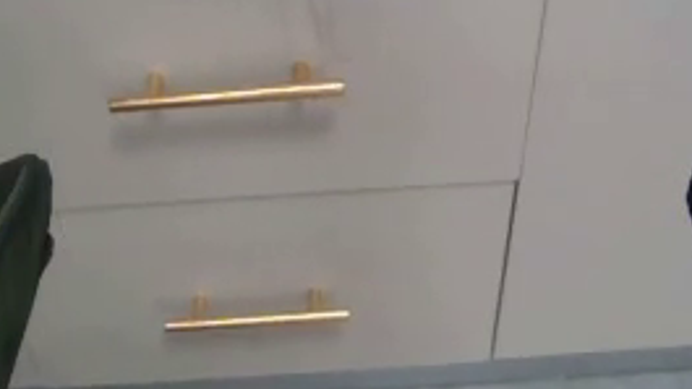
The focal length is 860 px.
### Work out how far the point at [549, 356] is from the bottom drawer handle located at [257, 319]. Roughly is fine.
Roughly 30cm.

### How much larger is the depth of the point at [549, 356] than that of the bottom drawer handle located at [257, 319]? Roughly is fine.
Roughly 12cm.

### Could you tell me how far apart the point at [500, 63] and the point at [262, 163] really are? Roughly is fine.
Approximately 18cm.

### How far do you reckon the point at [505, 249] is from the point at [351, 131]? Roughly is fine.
roughly 19cm

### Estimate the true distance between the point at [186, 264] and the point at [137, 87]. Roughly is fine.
They're about 17cm apart.

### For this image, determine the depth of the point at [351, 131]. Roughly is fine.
I'd estimate 62cm.

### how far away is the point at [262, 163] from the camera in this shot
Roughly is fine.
Approximately 63cm.

